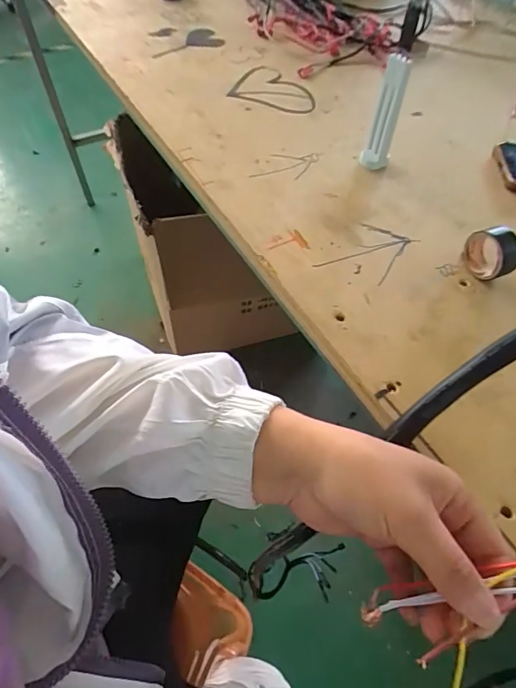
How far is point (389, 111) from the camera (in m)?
0.40
